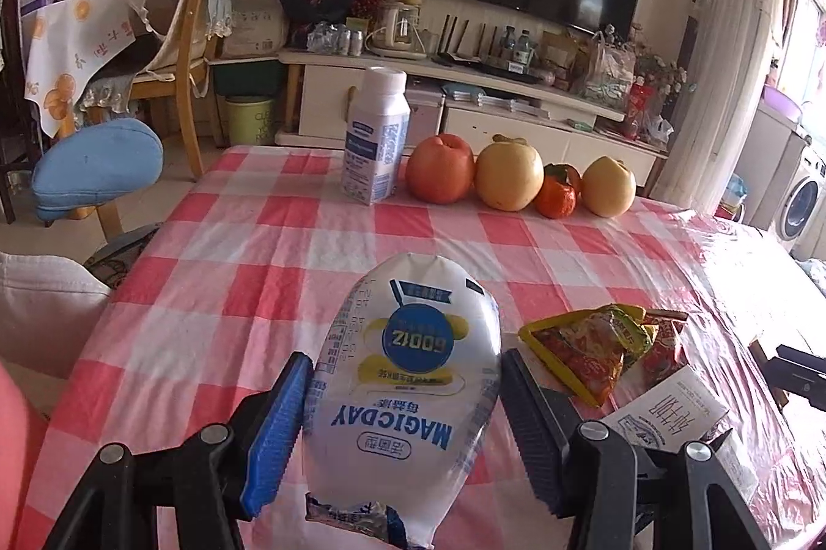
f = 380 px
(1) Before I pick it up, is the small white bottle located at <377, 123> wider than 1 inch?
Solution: yes
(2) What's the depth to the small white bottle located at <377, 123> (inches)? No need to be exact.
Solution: approximately 13 inches
